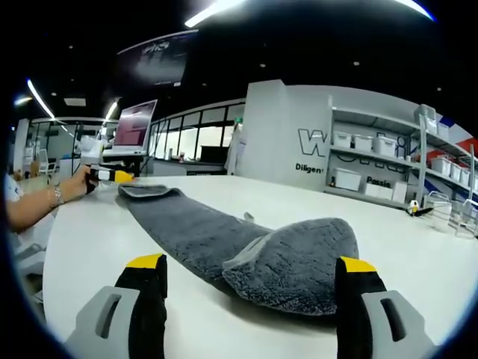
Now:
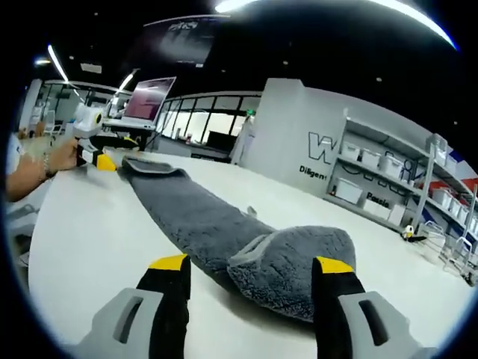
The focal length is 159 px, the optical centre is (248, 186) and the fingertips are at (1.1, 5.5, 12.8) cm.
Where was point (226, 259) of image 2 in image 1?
[221, 264]
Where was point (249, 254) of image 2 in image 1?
[242, 257]
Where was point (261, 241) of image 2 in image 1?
[257, 243]
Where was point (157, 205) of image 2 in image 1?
[155, 225]
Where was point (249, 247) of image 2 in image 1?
[245, 250]
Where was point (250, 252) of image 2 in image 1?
[244, 254]
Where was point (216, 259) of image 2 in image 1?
[214, 266]
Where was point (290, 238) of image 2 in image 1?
[285, 235]
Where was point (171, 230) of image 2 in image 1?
[170, 247]
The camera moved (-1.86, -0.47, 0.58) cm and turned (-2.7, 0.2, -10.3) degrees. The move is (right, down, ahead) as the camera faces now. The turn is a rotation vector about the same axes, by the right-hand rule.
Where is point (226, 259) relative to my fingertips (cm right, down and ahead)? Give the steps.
Same point in image 1: (221, 264)
Lens distortion: too large to triangulate
Depth ~ 15.8 cm
Right of the camera ~ -2.4 cm
Down from the camera ~ 7.9 cm
From the fingertips = (right, down, depth) - fingertips = (-2.4, 7.9, 15.8) - (1.1, 5.5, 12.8) = (-3.5, 2.4, 3.0) cm
Between the fingers? no
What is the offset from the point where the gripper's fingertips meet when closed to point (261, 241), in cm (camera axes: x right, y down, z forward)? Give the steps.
Same point in image 1: (257, 243)
Lens distortion: too large to triangulate
Depth ~ 18.7 cm
Right of the camera ~ 1.6 cm
Down from the camera ~ 6.8 cm
From the fingertips = (right, down, depth) - fingertips = (1.6, 6.8, 18.7) - (1.1, 5.5, 12.8) = (0.5, 1.3, 5.9) cm
Between the fingers? no
